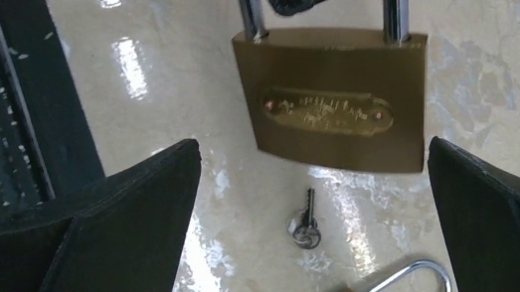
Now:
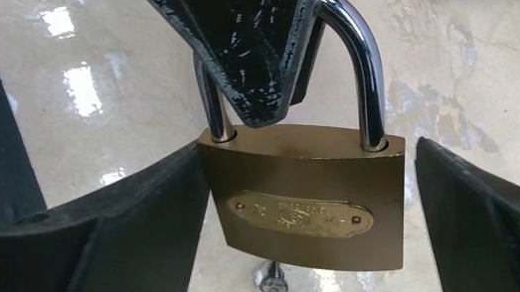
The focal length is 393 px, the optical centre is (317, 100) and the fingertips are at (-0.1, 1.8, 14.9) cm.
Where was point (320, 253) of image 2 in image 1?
[342, 155]
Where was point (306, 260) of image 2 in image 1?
[329, 162]
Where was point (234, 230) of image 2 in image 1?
[264, 132]
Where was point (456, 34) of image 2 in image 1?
out of view
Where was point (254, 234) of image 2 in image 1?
[281, 135]
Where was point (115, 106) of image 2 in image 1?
[157, 54]
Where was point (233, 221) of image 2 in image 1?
[263, 122]
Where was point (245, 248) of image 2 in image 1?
[273, 151]
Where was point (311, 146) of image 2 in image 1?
[336, 42]
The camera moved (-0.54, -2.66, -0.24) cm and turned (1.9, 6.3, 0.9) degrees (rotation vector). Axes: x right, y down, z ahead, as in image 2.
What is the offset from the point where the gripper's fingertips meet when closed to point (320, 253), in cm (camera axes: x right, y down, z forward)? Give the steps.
Match in image 1: (342, 155)
Lens distortion: small
Without the rotation = (342, 155) rotated by (-1.9, -6.3, -0.9) degrees = (300, 168)
Parallax in y = 168 - 253 = -85 px
Pixels from centre = 168 - 100 = 68 px
Depth = (focal length · move down - pixels from centre · move ahead) / parallax = (393 · (-2.66) - 68 · (-0.24)) / (-85) = (-1045.38 - (-16.32)) / (-85) = -1029.06 / (-85) = 12.1 cm
Right of the camera = (x - centre x) · depth / focal length = (320 - 317) · 12.1 / 393 = 0.1 cm
Down from the camera = (y - centre y) · depth / focal length = (253 - 100) · 12.1 / 393 = 4.7 cm
Offset = (right, down, depth) - fingertips = (0.1, 4.7, 12.1) - (-0.1, 1.8, 14.9) = (0.2, 2.9, -2.8) cm
Would the fingertips close on that exact spot? maybe
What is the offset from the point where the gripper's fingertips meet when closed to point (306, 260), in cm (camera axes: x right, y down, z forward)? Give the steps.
Match in image 1: (329, 162)
Lens distortion: small
Without the rotation = (329, 162) rotated by (-1.9, -6.3, -0.9) degrees = (287, 176)
Parallax in y = 176 - 260 = -84 px
Pixels from centre = 176 - 100 = 76 px
Depth = (focal length · move down - pixels from centre · move ahead) / parallax = (393 · (-2.66) - 76 · (-0.24)) / (-84) = (-1045.38 - (-18.24)) / (-84) = -1027.14 / (-84) = 12.2 cm
Right of the camera = (x - centre x) · depth / focal length = (306 - 317) · 12.2 / 393 = -0.3 cm
Down from the camera = (y - centre y) · depth / focal length = (260 - 100) · 12.2 / 393 = 5.0 cm
Offset = (right, down, depth) - fingertips = (-0.3, 5.0, 12.2) - (-0.1, 1.8, 14.9) = (-0.2, 3.2, -2.7) cm
Would the fingertips close on that exact spot? maybe
